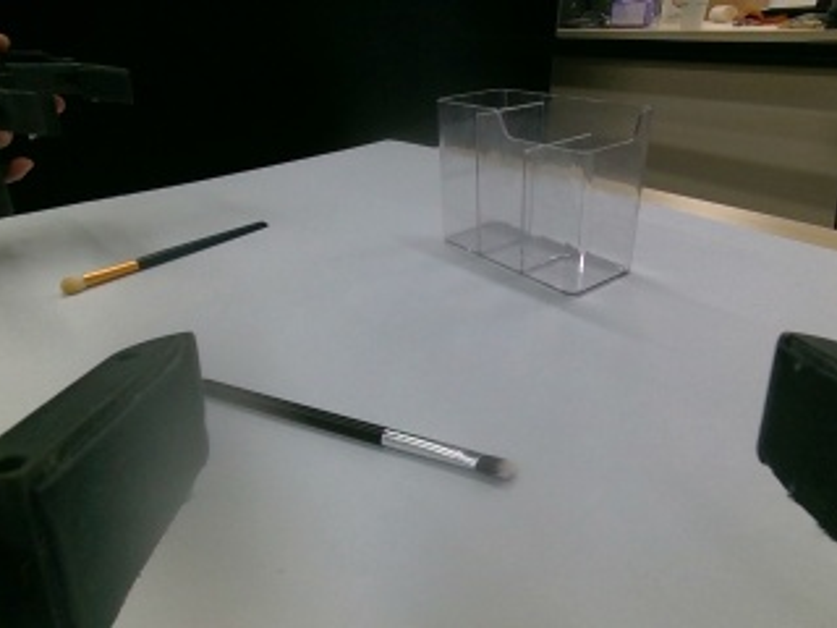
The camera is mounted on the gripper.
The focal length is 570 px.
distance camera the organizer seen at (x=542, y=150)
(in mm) 311 millimetres
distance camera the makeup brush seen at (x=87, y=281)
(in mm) 371 millimetres
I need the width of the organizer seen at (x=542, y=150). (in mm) 130 millimetres
